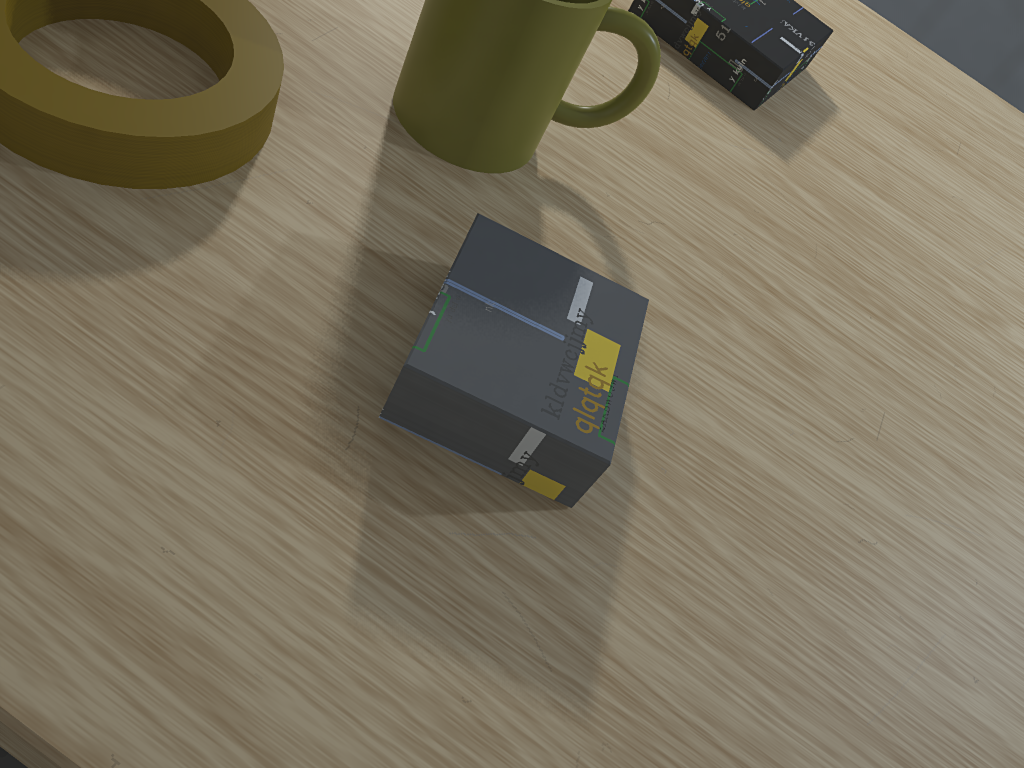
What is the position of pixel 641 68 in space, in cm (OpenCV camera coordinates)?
(5.6, -13.6, 38.5)

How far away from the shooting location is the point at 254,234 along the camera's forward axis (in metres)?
0.321

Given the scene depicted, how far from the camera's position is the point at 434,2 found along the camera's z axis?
0.351 m

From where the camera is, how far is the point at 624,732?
26.3 cm

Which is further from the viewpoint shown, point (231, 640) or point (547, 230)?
point (547, 230)

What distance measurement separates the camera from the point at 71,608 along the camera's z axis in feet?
0.742

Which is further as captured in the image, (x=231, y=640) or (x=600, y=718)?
(x=600, y=718)

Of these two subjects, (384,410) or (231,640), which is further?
(384,410)

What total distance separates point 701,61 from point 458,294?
304 mm

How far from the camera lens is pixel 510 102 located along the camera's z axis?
0.363 metres

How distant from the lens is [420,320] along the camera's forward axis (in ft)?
1.074

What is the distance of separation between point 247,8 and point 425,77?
0.246 ft

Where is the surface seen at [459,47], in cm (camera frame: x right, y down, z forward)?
(-2.1, -13.2, 34.9)

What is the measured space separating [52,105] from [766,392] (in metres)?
0.288

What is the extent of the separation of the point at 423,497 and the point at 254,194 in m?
0.136

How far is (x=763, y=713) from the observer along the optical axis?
0.936 feet

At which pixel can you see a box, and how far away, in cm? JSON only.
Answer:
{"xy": [522, 364], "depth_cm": 29.1}

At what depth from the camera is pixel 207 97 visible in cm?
31.8
